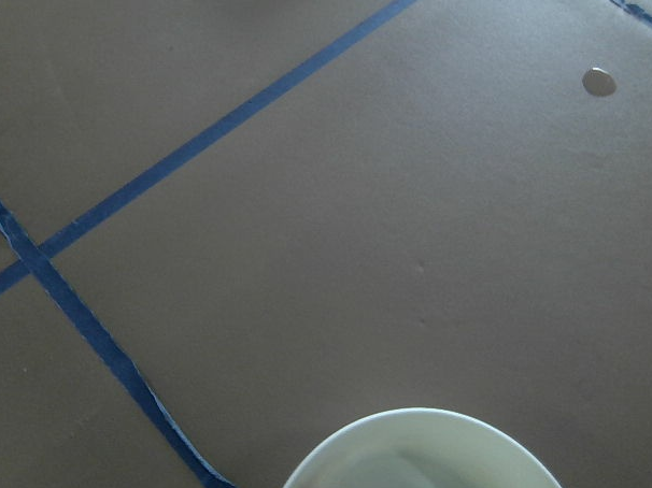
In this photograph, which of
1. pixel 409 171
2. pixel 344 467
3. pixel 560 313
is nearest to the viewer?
pixel 344 467

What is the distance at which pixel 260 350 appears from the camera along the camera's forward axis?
0.797 ft

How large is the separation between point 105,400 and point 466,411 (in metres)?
0.17

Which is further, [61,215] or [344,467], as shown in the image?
[61,215]

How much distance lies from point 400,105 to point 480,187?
0.07 meters

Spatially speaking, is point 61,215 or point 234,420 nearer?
point 234,420

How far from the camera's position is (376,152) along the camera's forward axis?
291 mm

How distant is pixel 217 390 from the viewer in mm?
234

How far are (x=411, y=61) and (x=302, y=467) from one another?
0.818ft

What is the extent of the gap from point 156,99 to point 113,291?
118 millimetres

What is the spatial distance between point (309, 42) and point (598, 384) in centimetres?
25.7

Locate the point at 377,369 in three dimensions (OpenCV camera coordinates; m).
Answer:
(0.025, 0.061, 0.245)

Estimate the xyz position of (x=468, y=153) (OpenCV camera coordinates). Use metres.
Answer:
(0.084, -0.054, 0.297)

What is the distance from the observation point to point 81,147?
0.28 metres

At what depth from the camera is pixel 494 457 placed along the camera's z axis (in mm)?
201

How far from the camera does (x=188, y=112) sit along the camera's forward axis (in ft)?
0.95

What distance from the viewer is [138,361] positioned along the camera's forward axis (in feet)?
0.77

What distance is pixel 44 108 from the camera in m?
0.28

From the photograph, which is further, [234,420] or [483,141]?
[483,141]

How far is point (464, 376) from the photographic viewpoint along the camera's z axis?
24.7 centimetres

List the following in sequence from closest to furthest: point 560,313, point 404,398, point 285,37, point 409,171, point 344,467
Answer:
point 344,467 < point 404,398 < point 560,313 < point 409,171 < point 285,37

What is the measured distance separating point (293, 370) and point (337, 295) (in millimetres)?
44

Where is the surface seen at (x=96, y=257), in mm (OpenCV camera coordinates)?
(-117, 7, 253)
